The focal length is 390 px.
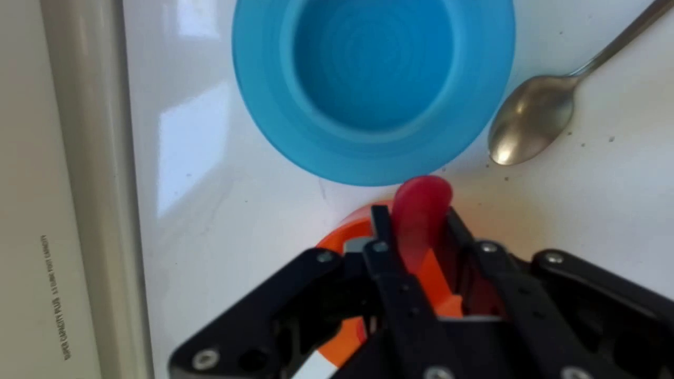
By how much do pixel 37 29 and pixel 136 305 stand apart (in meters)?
0.197

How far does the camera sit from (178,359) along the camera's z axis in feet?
0.265

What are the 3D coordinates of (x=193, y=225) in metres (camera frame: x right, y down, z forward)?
(-0.100, 0.023, 0.264)

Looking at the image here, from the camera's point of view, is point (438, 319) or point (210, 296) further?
point (210, 296)

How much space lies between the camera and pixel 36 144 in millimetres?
215

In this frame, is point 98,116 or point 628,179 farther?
point 98,116

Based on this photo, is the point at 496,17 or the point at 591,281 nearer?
the point at 591,281

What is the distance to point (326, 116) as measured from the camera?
21.2 centimetres

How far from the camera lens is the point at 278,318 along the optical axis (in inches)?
3.68

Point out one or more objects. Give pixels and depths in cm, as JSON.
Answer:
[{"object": "pink spoon", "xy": [422, 199], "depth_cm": 14.6}]

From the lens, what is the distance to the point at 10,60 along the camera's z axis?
0.193 meters

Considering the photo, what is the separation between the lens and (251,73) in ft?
0.639

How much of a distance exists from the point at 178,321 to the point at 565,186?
286 mm

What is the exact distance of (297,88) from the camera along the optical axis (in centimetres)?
20.3

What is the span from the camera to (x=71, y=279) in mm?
254

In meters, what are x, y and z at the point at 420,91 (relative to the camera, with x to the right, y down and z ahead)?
(0.043, -0.054, 0.208)

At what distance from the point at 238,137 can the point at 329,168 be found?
6.3cm

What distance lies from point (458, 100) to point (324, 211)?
10.4 cm
